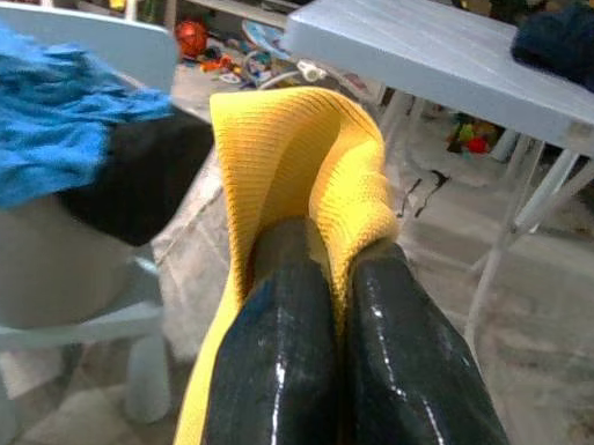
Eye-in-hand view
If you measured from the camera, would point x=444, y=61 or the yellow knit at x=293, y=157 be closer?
the yellow knit at x=293, y=157
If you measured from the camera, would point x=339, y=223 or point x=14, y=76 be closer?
point x=339, y=223
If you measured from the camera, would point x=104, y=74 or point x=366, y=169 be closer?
point x=366, y=169
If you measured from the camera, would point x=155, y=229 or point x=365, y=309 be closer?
point x=365, y=309
